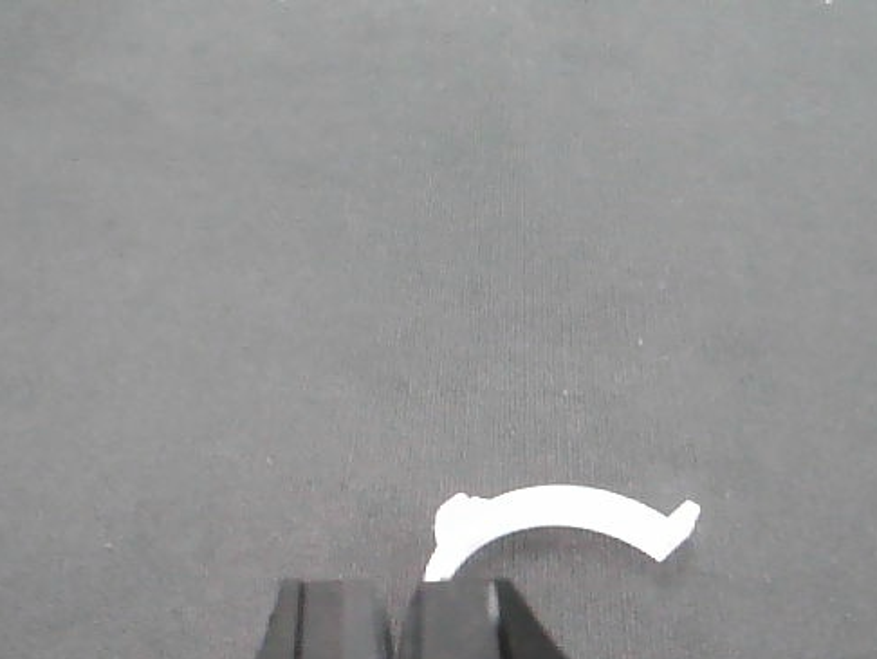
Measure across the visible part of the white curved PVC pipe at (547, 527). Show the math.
True span ≈ 11.4 cm
Edges: (435, 538), (699, 514)
Span in the image = sqrt((699 - 435)^2 + (538 - 514)^2) = 265 px
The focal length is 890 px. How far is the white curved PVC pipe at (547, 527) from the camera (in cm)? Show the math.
Depth = focal length * true span / span in the image = 890 * 11.4 / 265 = 38.3 cm
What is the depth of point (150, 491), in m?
0.404
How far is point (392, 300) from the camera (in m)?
0.489
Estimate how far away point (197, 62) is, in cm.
67.6
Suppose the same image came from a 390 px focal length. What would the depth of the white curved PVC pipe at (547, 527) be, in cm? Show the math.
Depth = focal length * true span / span in the image = 390 * 11.4 / 265 = 16.8 cm
